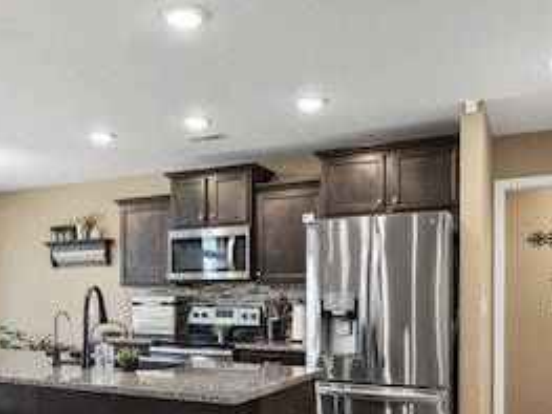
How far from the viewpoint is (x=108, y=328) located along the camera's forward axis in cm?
308

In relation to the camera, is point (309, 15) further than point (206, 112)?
No

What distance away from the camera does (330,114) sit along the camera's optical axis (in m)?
4.23

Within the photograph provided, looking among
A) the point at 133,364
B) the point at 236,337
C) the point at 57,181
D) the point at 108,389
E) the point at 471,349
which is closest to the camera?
the point at 108,389

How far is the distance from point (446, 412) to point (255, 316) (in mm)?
1858

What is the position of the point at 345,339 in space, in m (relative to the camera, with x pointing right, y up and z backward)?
(0.45, -0.89, -4.03)

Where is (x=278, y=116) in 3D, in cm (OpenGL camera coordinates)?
(-1, 58, -425)

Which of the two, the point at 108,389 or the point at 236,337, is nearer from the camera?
the point at 108,389

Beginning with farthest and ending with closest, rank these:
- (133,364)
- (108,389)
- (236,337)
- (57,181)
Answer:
(57,181) > (236,337) > (133,364) > (108,389)

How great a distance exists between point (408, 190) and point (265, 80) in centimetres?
143

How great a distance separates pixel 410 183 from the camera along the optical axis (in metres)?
4.42

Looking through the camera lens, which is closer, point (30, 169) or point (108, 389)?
point (108, 389)

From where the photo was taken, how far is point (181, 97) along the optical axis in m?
3.78

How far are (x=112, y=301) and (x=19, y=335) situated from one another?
1.28 meters

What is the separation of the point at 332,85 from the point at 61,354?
2131mm

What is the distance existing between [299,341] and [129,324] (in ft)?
6.84

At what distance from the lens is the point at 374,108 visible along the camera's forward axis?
4.09 m

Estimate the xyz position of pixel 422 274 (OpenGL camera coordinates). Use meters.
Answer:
(0.91, -0.44, -3.93)

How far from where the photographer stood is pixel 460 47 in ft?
10.3

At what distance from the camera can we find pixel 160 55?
10.3 feet

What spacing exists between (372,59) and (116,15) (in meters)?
1.30

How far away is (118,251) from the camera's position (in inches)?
241

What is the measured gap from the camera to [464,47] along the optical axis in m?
3.15
